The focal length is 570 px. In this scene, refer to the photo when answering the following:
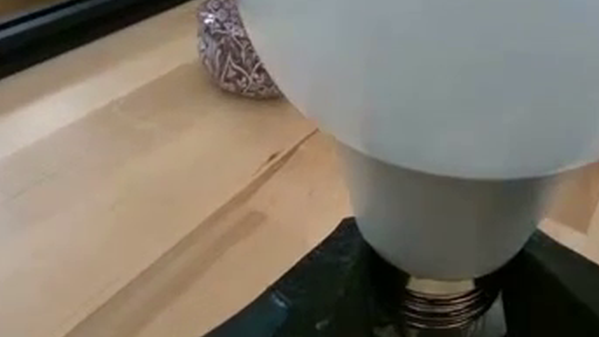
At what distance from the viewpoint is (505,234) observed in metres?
0.08

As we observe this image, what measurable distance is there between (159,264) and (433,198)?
6.10 inches

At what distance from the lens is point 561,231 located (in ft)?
0.76

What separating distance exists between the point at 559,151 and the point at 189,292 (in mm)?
161

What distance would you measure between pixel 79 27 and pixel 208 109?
0.10 meters

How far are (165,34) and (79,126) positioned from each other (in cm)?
9.4

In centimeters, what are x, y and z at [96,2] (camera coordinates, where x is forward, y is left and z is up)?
(32.6, 11.2, 9.3)

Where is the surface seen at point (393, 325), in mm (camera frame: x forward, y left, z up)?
(100, -17, -28)

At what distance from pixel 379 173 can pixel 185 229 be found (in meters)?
0.16

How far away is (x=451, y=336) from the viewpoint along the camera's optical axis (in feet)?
0.32

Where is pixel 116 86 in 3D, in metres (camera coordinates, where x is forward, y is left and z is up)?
(0.293, 0.090, 0.041)

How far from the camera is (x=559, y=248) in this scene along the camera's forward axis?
3.43 inches

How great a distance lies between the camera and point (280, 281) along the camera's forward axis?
0.260 ft

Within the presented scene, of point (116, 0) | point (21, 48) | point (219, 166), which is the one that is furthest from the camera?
point (116, 0)

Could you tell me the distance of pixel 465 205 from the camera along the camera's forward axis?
73mm

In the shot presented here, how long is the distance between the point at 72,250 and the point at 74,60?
5.27 inches

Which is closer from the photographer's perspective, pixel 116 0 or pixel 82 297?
pixel 82 297

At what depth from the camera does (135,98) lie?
286mm

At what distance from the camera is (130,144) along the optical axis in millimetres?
260

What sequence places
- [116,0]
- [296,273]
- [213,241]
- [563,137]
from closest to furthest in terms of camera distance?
[563,137] → [296,273] → [213,241] → [116,0]

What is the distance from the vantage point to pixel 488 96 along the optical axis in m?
0.06

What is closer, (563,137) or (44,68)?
(563,137)
